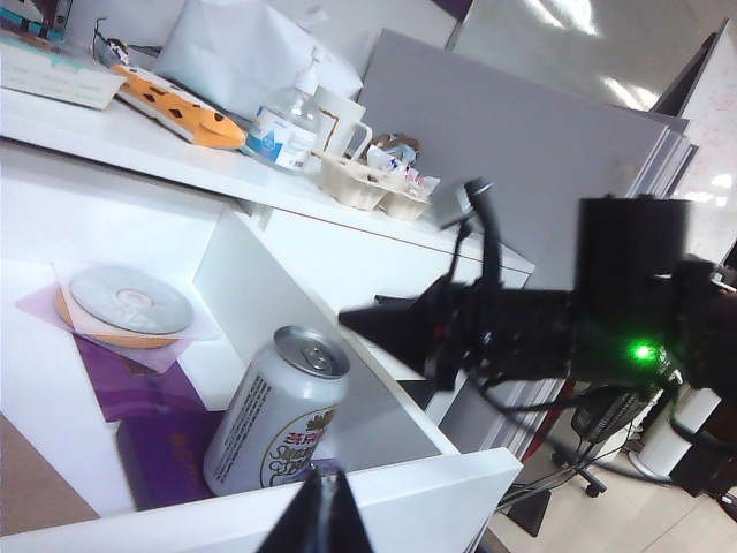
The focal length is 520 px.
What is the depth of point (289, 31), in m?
0.80
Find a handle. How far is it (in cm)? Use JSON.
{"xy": [370, 135], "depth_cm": 86.1}
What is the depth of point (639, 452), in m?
3.10
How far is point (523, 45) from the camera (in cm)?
136.4
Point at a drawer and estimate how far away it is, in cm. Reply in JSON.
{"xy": [70, 207], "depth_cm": 47.7}
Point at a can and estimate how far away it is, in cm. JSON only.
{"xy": [293, 386], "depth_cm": 34.0}
